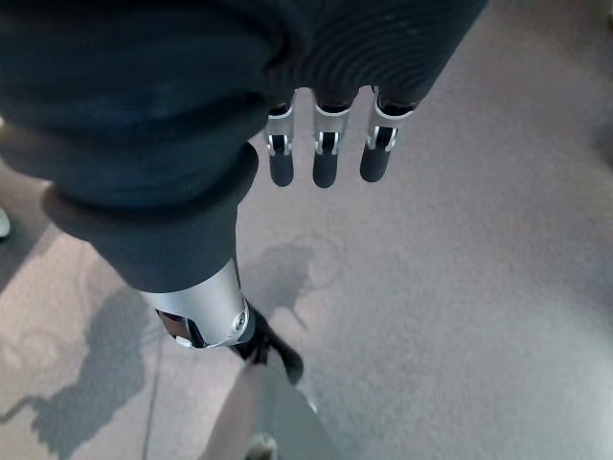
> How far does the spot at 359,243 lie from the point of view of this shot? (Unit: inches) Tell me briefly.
Looks like 20.9 in.
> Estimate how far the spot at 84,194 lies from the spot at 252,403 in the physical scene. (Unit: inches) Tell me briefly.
roughly 8.4 in
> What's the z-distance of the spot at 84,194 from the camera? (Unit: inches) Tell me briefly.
Roughly 2.9 in from the viewpoint.
